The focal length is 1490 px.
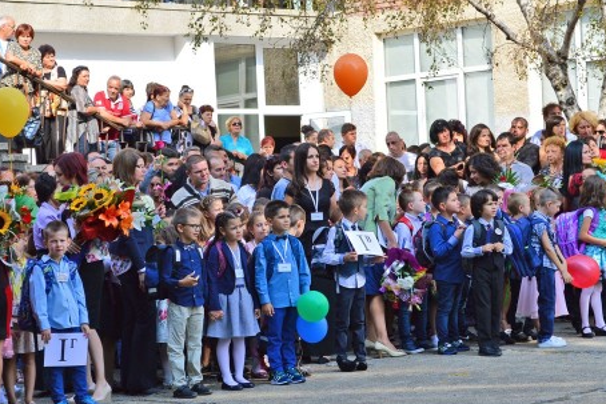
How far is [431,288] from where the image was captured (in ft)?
44.7

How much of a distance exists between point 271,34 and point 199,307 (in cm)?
1547

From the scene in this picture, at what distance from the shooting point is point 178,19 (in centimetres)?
2509

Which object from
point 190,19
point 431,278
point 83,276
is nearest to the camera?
point 83,276

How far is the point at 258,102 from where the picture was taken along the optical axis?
90.4 ft

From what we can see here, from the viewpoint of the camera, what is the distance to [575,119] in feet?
54.9

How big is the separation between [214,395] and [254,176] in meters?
4.73

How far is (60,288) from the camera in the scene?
10.7 meters

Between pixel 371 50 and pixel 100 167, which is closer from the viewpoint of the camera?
pixel 100 167

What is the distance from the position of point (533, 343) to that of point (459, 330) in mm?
698

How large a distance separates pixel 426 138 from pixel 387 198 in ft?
47.2

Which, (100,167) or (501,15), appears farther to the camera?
(501,15)

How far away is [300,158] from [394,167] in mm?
1464

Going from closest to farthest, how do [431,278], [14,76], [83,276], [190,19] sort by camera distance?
[83,276], [431,278], [14,76], [190,19]

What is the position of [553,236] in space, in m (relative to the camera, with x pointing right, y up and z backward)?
(2.32, -0.32, -13.84)

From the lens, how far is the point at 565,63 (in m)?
19.6

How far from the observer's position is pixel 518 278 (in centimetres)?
1395

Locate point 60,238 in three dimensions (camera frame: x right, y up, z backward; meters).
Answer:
(-1.74, -0.26, -10.73)

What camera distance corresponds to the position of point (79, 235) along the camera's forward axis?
36.5ft

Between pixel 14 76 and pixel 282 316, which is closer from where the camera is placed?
pixel 282 316

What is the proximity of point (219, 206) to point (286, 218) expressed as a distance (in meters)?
0.68

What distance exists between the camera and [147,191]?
13.6 metres

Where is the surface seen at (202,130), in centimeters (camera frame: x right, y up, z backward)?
(-131, 94, -1943)
